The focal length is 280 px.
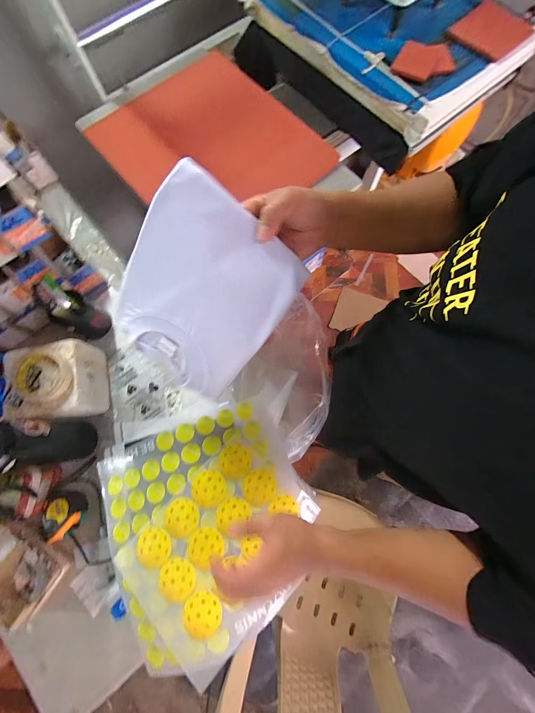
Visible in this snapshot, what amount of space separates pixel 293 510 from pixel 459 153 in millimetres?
1775

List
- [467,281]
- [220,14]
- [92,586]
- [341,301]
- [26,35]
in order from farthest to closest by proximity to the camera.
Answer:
[341,301] → [220,14] → [26,35] → [92,586] → [467,281]

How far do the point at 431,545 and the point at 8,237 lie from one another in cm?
80.8

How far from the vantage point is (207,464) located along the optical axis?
49.8 centimetres

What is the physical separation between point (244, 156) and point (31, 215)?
453 mm

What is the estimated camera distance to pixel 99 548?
1.733 ft

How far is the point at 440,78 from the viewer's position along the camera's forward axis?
1.964 ft

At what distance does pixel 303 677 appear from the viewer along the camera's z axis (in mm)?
678

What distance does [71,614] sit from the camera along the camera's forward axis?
53.9 cm

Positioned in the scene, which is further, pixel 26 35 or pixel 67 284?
pixel 26 35

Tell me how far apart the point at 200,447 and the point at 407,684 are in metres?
1.38

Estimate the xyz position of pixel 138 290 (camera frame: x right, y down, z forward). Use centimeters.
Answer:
(-16.4, -8.4, 35.1)

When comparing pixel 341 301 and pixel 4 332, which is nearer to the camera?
pixel 4 332

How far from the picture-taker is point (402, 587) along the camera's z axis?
316 millimetres

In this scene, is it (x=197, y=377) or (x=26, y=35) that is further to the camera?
(x=26, y=35)

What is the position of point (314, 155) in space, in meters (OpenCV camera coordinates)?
(0.112, -0.473, 0.649)

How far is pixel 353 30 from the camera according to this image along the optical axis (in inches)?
25.68

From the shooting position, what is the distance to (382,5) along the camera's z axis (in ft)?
2.06

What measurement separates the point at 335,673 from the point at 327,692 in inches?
1.70

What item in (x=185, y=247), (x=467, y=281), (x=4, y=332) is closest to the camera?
(x=467, y=281)

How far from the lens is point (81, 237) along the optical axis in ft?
2.31

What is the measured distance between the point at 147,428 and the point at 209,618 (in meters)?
0.33

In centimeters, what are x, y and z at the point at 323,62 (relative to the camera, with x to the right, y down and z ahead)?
(13.4, -70.2, 65.9)
